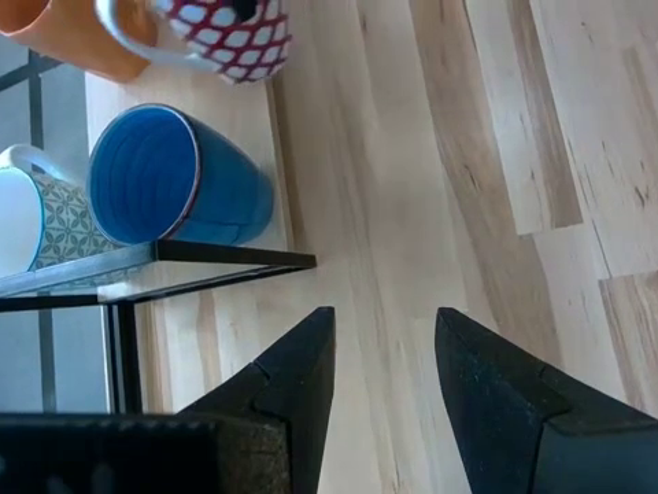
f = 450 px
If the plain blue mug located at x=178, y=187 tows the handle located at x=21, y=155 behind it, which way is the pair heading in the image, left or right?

right

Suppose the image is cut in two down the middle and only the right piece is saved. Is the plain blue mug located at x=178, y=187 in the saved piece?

no

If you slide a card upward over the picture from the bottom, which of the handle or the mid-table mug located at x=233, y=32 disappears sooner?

the handle

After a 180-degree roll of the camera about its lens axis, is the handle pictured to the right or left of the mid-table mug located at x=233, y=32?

right

